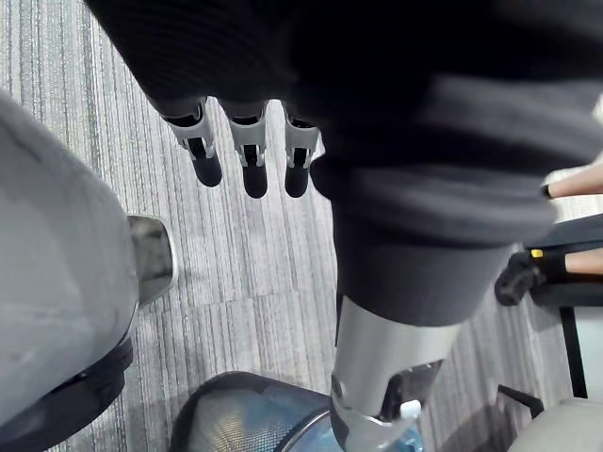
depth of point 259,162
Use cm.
16.8 cm

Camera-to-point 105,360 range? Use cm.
14.3 cm

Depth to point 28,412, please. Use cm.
10.7 cm

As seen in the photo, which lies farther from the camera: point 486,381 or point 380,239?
point 486,381

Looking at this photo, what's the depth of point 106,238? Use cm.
16.4 cm

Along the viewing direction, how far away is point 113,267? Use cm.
16.3 cm

